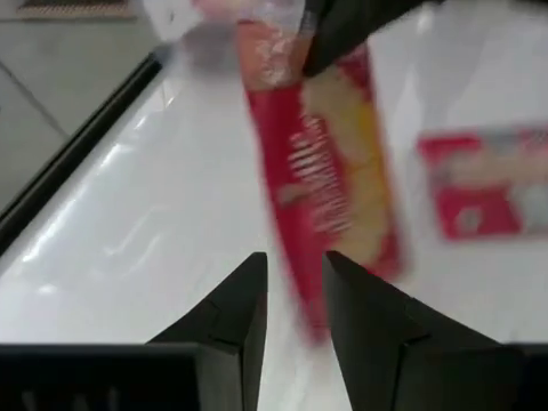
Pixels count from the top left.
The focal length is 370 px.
Prompt: camera to the little open near x=322, y=206 distance pls
Give it in cm.
Response: Approximately 18.1 cm

Prompt: Where along the depth axis is the point at x=296, y=348, counting from the camera in cm?
Response: Approximately 23.3 cm

Prompt: In terms of distance from the camera, by what margin does the point at x=80, y=335 exceed the point at x=284, y=212 in cm?
Response: Approximately 8.9 cm

